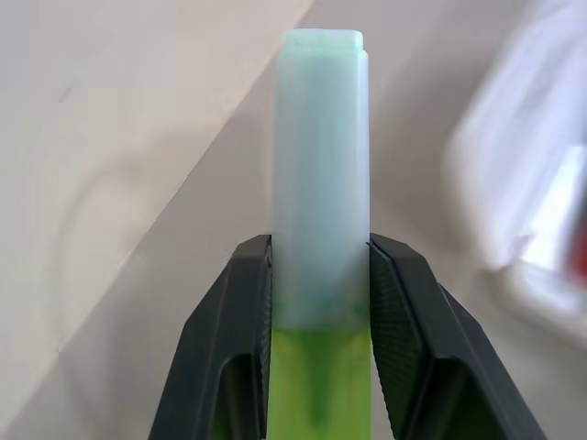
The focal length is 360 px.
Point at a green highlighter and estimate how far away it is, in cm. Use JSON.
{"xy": [321, 344], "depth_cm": 8.5}
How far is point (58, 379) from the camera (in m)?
0.199
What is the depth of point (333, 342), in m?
0.085
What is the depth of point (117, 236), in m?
0.221
